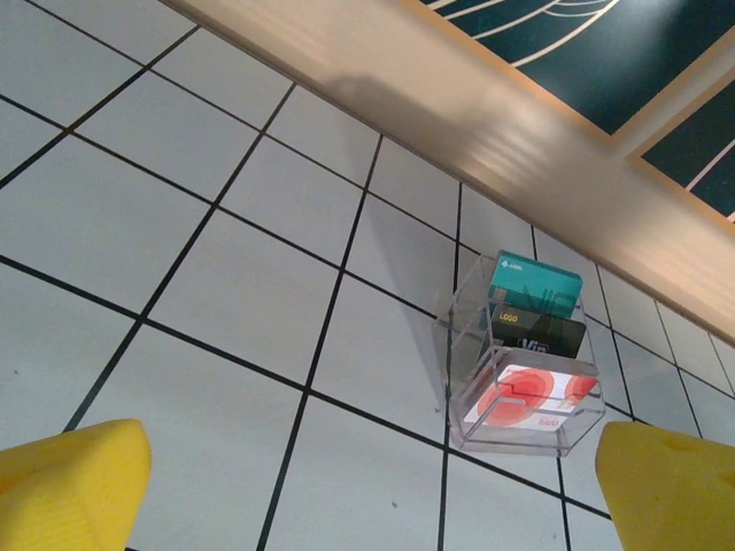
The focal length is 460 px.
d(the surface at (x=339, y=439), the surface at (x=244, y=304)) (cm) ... 10
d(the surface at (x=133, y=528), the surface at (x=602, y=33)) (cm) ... 50
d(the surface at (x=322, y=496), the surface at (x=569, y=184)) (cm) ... 44
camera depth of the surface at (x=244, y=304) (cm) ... 28
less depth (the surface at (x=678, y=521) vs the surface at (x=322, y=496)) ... surface at (x=678, y=521)
